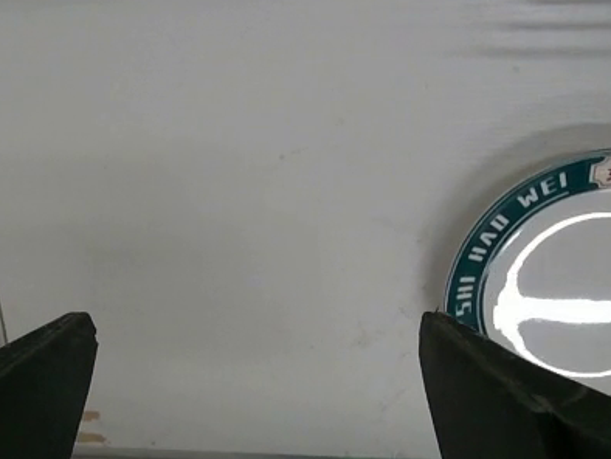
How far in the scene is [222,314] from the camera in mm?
396

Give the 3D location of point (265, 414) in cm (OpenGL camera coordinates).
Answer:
(-2.8, -12.9, -41.4)

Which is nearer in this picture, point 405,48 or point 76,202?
point 405,48

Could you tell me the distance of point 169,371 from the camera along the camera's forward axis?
1.347ft

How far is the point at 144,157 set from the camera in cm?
37.1

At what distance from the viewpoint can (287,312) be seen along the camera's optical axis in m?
0.392

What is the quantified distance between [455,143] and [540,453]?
0.957 ft

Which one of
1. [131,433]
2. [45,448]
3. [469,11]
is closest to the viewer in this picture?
[45,448]

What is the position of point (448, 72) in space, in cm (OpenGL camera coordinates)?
(7.9, 8.7, -34.6)

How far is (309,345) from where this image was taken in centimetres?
39.7

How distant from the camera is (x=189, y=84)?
0.357m

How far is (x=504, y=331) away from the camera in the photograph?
1.219ft

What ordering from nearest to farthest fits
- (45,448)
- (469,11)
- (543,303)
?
(45,448)
(469,11)
(543,303)

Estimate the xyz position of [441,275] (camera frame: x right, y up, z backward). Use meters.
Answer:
(0.083, -0.029, -0.378)

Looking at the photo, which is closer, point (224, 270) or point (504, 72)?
point (504, 72)

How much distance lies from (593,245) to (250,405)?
0.785ft

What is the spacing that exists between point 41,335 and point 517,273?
300mm

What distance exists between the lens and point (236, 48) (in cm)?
35.0

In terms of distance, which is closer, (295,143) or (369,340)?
(295,143)

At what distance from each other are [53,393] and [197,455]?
33.8 centimetres

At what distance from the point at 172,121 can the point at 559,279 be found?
0.812ft

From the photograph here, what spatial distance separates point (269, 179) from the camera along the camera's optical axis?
369mm

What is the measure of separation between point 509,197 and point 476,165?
0.030 metres
